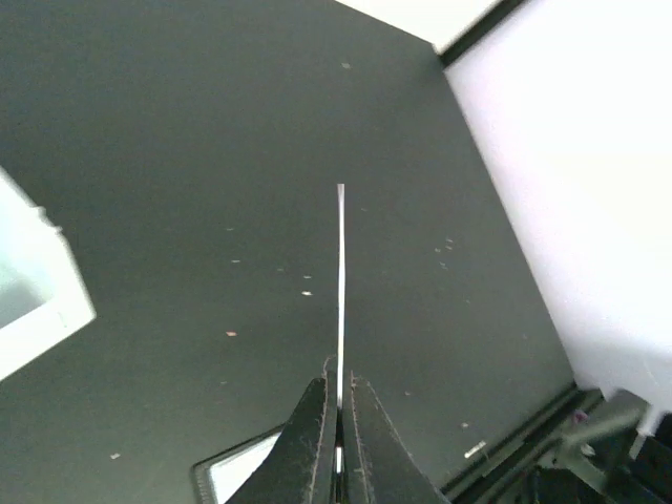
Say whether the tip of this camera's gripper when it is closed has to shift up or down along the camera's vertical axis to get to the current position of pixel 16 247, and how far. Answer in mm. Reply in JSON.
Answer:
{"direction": "up", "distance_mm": 38}

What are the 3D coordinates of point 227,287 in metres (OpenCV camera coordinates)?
(-0.098, 0.029, 0.367)

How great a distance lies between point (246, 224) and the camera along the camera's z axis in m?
0.41

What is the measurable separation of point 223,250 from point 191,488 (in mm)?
192

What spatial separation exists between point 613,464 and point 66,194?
421mm

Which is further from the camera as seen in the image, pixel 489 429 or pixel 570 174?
pixel 570 174

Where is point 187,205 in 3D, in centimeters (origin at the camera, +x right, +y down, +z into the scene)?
(-13.6, -4.5, 37.3)

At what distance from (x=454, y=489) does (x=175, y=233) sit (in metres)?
0.39

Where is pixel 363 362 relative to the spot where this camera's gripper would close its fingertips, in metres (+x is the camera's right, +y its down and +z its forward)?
(0.027, 0.079, 0.333)

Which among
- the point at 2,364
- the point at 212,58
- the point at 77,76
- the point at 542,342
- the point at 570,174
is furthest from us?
the point at 570,174

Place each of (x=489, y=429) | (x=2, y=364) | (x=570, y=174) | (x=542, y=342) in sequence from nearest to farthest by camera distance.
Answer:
(x=2, y=364)
(x=489, y=429)
(x=542, y=342)
(x=570, y=174)

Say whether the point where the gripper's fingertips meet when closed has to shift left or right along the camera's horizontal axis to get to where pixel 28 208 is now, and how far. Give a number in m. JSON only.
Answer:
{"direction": "left", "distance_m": 0.171}

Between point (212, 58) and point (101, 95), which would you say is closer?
point (101, 95)

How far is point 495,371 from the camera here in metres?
0.56

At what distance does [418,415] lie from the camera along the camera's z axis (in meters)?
0.45

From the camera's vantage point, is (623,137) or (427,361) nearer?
(427,361)

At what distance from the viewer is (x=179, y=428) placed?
0.30m

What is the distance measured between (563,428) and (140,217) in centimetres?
63.8

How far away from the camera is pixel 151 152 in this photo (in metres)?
0.37

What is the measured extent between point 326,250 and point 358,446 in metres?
0.40

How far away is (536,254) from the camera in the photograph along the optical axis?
800mm

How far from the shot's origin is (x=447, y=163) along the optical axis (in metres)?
0.70

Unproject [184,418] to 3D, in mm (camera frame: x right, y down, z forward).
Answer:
(-114, 122, 306)

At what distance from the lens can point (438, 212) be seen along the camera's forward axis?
62.3cm

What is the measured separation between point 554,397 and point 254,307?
0.52 metres

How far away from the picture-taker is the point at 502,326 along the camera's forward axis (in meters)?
0.62

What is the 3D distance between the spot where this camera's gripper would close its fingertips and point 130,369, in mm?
256
